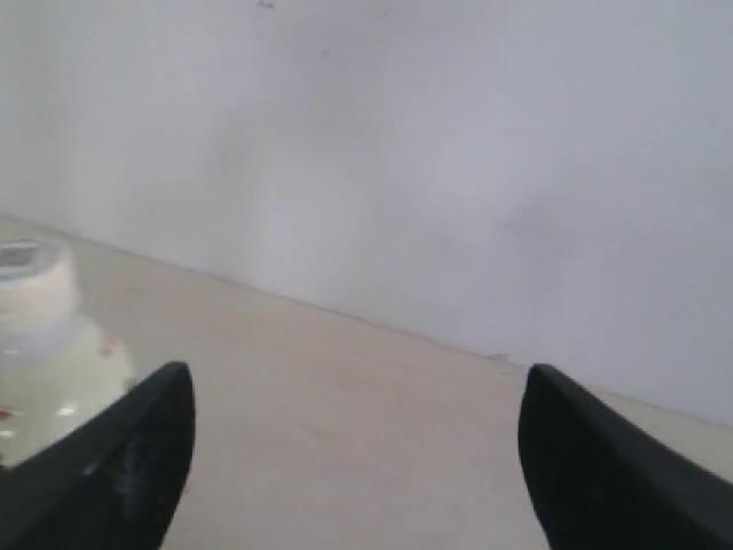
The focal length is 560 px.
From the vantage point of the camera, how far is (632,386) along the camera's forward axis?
54.3 centimetres

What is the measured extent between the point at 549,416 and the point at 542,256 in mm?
443

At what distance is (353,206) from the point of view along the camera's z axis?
59.6cm

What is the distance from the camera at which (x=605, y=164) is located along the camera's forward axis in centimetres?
47.2

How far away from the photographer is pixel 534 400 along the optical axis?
0.113 m

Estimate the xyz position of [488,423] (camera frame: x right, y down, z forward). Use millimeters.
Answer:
(115, 160, 527)

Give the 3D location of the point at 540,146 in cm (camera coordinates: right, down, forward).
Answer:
(15.1, -9.1, 48.9)

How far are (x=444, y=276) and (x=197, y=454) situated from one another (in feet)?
0.938

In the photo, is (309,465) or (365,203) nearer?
(309,465)

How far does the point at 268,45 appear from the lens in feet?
1.838

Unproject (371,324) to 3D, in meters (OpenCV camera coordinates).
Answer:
(0.008, 0.085, 0.650)

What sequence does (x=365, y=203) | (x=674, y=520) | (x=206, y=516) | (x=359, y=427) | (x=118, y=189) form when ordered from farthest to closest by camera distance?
(x=118, y=189) > (x=365, y=203) > (x=359, y=427) > (x=206, y=516) > (x=674, y=520)

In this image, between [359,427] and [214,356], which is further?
[214,356]

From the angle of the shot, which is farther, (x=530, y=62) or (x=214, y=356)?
(x=214, y=356)

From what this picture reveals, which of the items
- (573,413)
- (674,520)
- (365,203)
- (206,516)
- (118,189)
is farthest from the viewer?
(118,189)

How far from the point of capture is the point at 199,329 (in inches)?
25.34

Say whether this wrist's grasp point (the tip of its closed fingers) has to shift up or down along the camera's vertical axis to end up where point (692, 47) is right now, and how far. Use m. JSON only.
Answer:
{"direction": "up", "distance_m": 0.179}

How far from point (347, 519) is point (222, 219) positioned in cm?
38.4

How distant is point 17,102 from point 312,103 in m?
0.450

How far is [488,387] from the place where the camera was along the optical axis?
22.54 inches

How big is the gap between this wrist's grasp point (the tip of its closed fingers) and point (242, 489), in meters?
0.374

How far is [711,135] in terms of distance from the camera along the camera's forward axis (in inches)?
16.89

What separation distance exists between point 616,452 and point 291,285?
23.89 inches

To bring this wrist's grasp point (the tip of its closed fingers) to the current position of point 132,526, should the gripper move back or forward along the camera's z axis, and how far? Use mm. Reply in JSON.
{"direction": "back", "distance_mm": 31}

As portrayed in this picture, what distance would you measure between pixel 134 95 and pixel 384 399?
0.446 metres

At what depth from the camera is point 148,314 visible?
665 mm

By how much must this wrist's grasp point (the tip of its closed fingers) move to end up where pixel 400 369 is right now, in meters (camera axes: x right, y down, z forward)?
(0.038, 0.092, 0.473)
